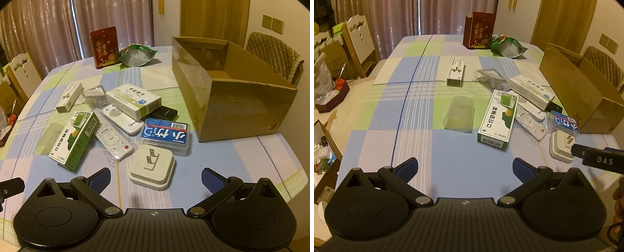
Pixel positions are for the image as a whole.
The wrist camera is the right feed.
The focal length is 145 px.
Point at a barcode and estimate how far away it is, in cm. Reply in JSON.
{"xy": [492, 142], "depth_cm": 24.2}
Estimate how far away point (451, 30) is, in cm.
131.2
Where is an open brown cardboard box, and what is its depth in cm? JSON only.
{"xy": [585, 92], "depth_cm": 26.0}
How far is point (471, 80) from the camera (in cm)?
38.6
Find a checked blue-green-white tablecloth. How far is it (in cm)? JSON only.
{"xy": [422, 108], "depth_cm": 30.0}
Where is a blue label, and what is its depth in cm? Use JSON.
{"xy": [564, 121], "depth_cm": 27.4}
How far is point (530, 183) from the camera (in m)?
0.072
